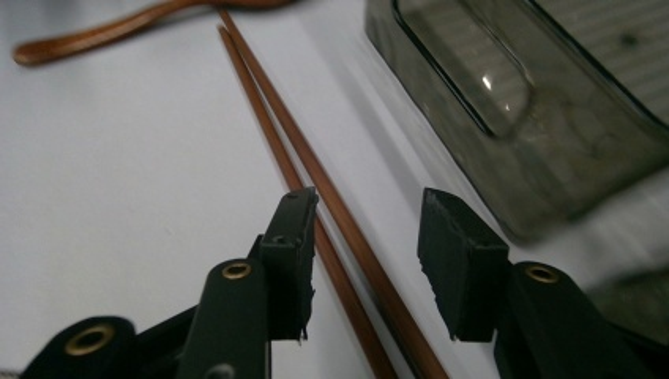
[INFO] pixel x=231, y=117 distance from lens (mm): 174
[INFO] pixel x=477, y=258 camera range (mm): 69
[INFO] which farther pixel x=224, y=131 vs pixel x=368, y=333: pixel x=224, y=131
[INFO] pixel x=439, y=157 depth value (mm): 159
